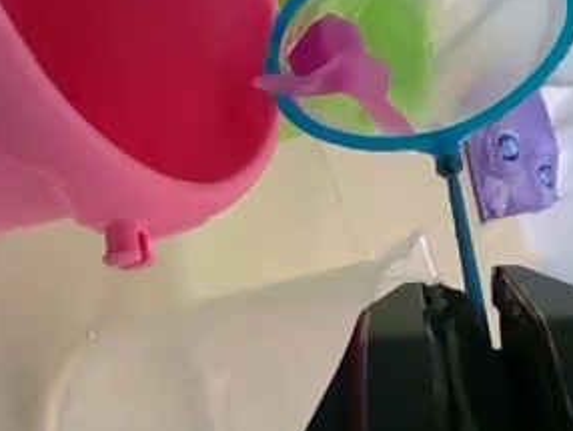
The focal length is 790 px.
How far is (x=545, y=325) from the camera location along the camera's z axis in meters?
0.069

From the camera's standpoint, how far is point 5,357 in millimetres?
244

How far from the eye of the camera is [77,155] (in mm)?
156

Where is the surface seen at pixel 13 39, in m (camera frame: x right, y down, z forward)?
(-0.045, -0.029, 0.143)

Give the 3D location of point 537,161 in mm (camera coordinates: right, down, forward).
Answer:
(244, -53, 741)

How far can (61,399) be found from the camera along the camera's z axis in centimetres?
25.6

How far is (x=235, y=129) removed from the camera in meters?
0.203

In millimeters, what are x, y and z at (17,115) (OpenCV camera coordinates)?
(-47, -18, 150)

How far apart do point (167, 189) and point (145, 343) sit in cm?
10.8

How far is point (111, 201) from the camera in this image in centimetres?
16.8

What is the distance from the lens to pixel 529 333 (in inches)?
2.76

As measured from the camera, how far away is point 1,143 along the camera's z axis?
158mm

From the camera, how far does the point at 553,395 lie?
0.204 feet
